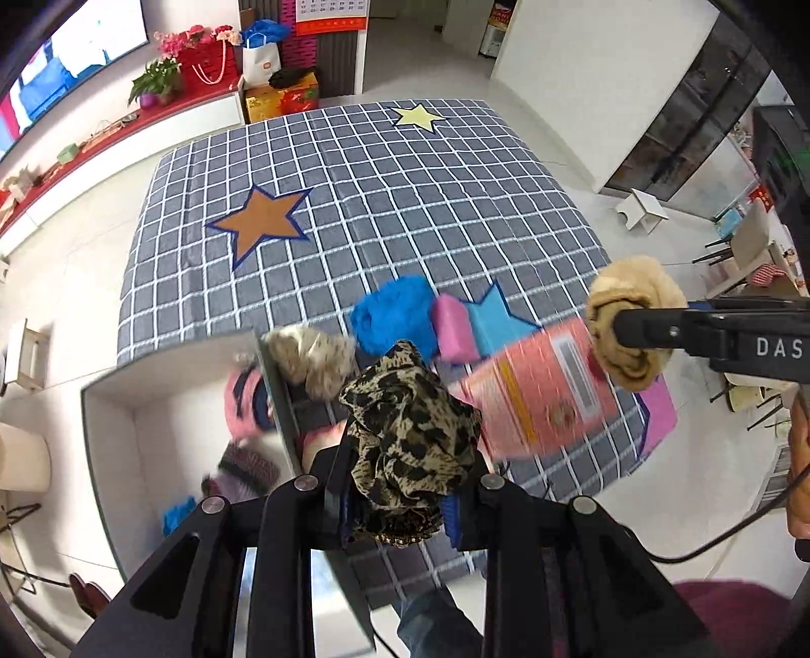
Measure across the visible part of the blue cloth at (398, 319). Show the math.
Physical size ≈ 7.9 cm
Edges: (351, 322), (429, 318)
Apparent size = sqrt((429 - 351)^2 + (322 - 318)^2) = 78 px
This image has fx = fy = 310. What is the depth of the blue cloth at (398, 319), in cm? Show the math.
Depth = focal length * physical size / apparent size = 310 * 7.9 / 78 = 31.4 cm
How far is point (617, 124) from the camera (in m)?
1.025
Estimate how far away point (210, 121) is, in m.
1.052
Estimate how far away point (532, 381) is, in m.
0.183
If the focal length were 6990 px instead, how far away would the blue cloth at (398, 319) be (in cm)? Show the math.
Depth = focal length * physical size / apparent size = 6990 * 7.9 / 78 = 708.0 cm
